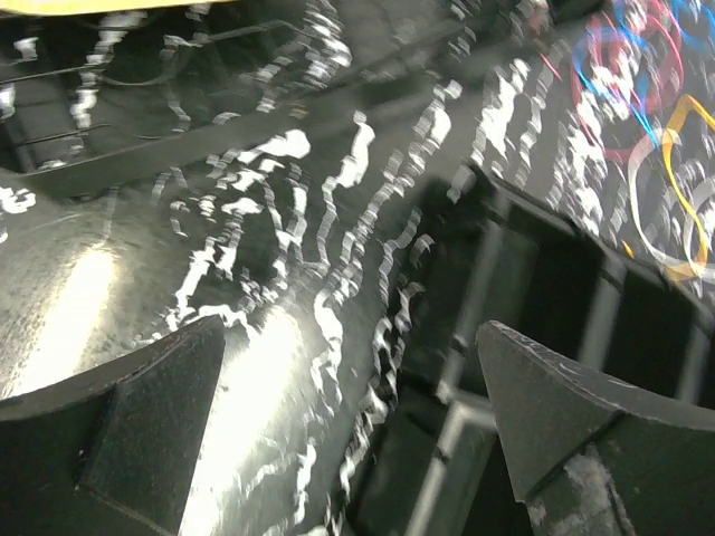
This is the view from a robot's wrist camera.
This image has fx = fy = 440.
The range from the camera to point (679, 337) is 36.8 cm.
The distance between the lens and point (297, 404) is 31.4 cm.
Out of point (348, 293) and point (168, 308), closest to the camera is point (168, 308).
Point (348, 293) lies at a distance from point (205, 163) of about 13.6 cm.
